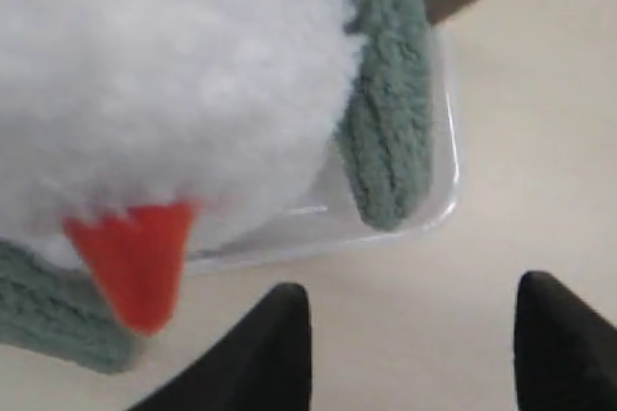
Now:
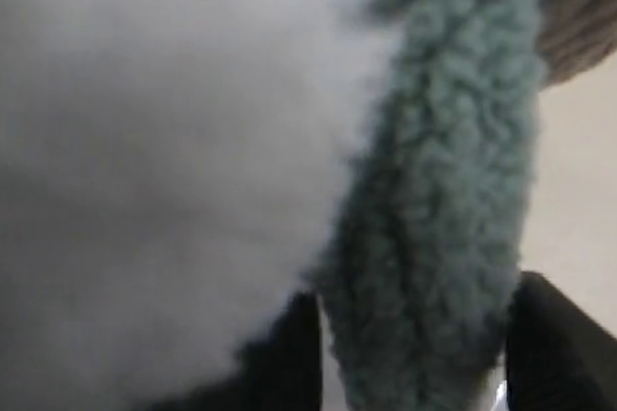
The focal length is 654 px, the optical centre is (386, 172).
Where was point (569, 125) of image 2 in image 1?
[491, 27]
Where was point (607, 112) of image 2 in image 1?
[517, 14]
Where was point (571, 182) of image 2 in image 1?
[495, 67]
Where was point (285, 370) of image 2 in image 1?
on the gripper
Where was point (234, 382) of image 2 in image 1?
on the gripper
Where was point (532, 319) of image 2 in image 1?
on the gripper
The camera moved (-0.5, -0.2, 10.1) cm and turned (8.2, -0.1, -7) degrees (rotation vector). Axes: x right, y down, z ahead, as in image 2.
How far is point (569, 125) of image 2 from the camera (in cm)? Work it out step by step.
Match in image 1: (491, 27)
Lens distortion: small
With the camera's turn undone = (491, 27) rotated by (-8.2, 0.1, 7) degrees = (501, 136)
Shift in x = 501 - 569 = -68 px
Pixels from centre = 501 - 386 = 115 px
Depth = (focal length * move right - pixels from centre * move ahead) / shift = (654 * (-0.5) - 115 * 10.1) / (-68) = (-327 - 1161.5) / (-68) = -1488.5 / (-68) = 21.9 cm
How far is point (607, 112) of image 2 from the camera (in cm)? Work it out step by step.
Match in image 1: (517, 14)
Lens distortion: small
With the camera's turn undone = (517, 14) rotated by (-8.2, 0.1, 7) degrees = (528, 127)
Shift in x = 528 - 607 = -79 px
Pixels from centre = 528 - 386 = 142 px
Depth = (focal length * move right - pixels from centre * move ahead) / shift = (654 * (-0.5) - 142 * 10.1) / (-79) = (-327 - 1434.2) / (-79) = -1761.2 / (-79) = 22.3 cm
